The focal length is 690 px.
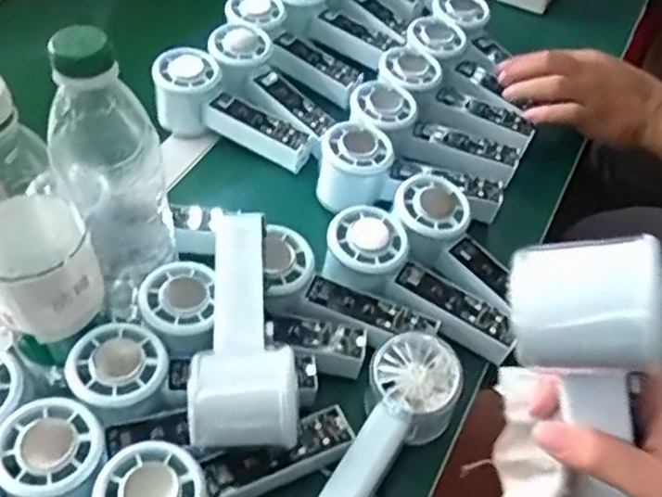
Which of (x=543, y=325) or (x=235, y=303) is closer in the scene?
(x=543, y=325)

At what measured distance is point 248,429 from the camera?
0.386 meters

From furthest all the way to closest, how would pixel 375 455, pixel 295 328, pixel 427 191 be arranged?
pixel 427 191, pixel 295 328, pixel 375 455

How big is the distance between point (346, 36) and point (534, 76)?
19.3 centimetres

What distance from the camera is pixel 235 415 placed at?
37.9cm

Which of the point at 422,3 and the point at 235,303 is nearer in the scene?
the point at 235,303

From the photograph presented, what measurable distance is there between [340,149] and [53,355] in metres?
0.259

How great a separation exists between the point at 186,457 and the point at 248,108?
0.329 m

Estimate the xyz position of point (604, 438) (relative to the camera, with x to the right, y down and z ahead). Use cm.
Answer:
(12.5, 8.7, 31.7)

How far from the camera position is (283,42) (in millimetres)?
670

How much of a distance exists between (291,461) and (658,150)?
1.410 ft

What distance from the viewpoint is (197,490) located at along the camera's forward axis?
1.228ft

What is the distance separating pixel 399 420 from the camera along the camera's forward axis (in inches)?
16.22

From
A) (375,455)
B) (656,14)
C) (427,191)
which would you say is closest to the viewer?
(375,455)

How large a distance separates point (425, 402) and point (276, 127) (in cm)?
28.8

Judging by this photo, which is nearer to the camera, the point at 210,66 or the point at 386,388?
the point at 386,388

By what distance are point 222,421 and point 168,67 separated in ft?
1.146

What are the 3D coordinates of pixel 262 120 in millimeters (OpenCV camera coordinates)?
(-59, -112, 603)

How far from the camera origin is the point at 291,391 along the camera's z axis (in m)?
0.376

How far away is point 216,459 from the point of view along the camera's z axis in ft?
1.302

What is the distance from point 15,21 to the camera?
2.797ft

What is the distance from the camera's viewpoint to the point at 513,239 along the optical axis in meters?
0.636

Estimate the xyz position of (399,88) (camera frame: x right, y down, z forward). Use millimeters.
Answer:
(59, -139, 604)
